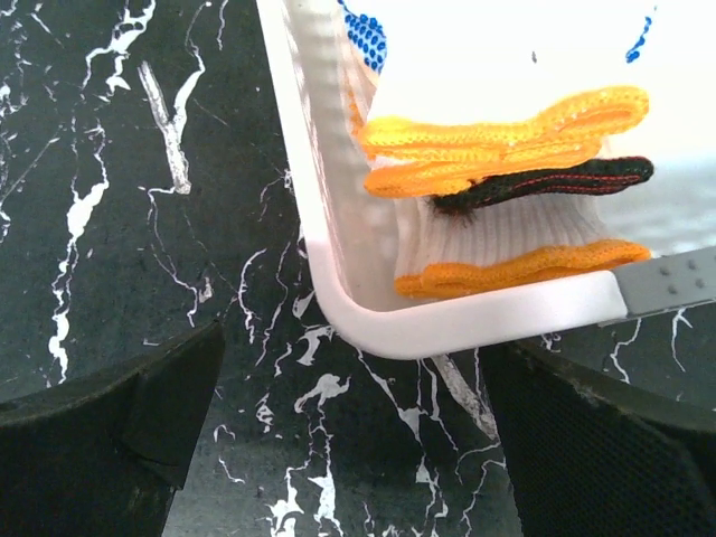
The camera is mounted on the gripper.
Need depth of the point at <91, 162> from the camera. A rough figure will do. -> 205 mm or so.
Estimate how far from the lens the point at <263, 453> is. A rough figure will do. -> About 165 mm from the camera.
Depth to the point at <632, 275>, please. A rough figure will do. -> I'd say 94 mm.
